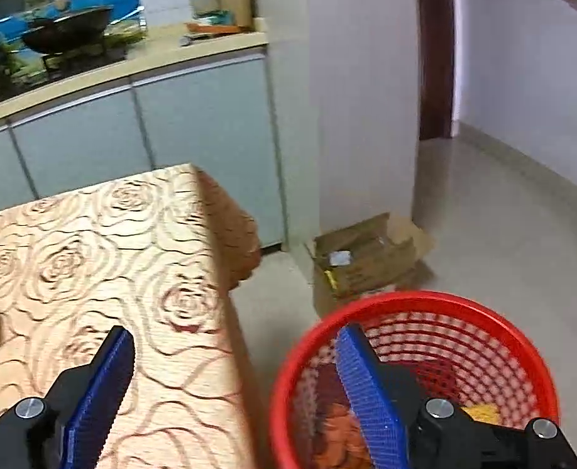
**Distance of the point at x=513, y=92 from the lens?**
approximately 67.4 in

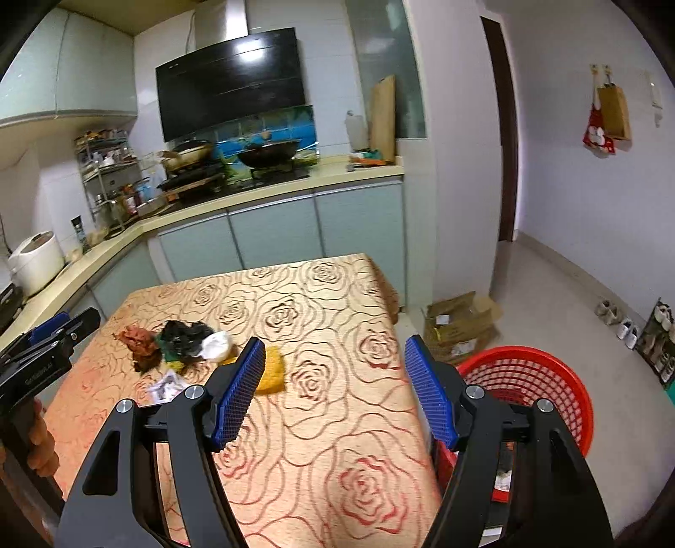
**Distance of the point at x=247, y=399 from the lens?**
approximately 3.5 in

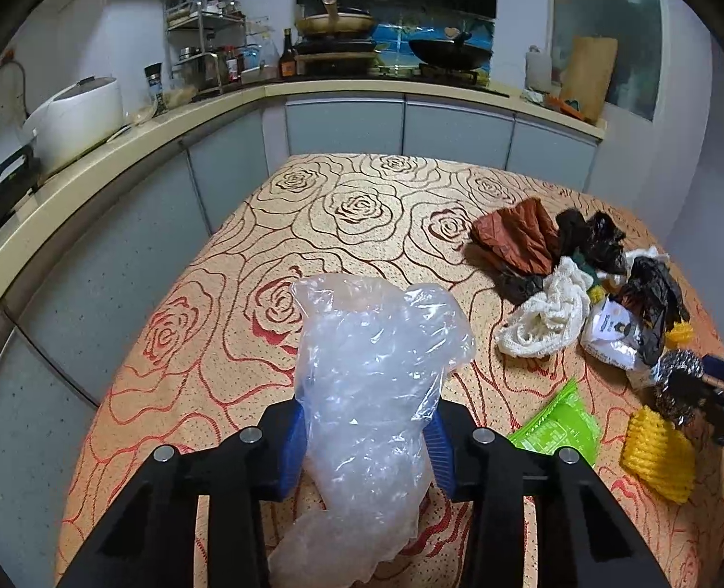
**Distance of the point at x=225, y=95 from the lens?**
approximately 25.0 in

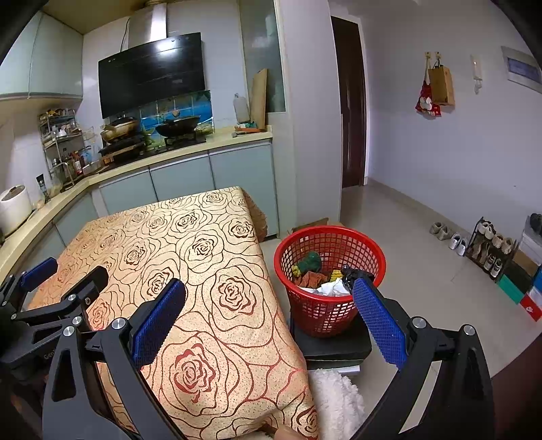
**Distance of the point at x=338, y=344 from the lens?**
approximately 15.0 in

